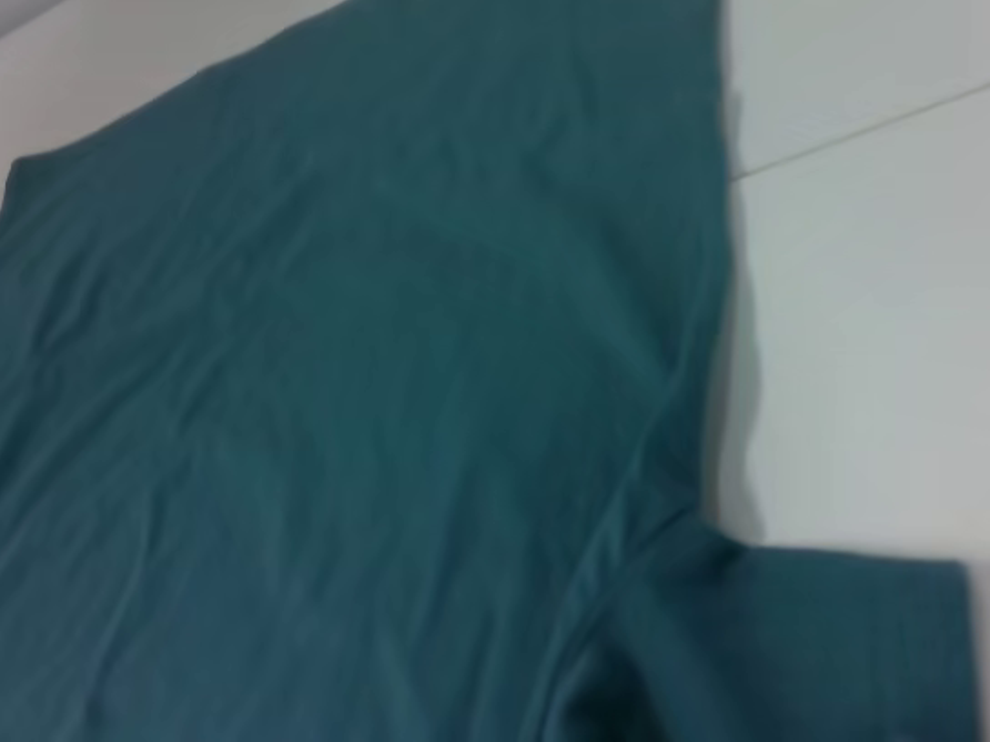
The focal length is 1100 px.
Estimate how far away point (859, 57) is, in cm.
40.3
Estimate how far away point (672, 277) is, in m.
0.376
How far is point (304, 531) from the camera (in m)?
0.393
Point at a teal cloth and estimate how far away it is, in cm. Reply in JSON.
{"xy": [337, 340], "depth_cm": 46.0}
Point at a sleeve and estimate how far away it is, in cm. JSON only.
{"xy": [725, 642], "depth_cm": 28.0}
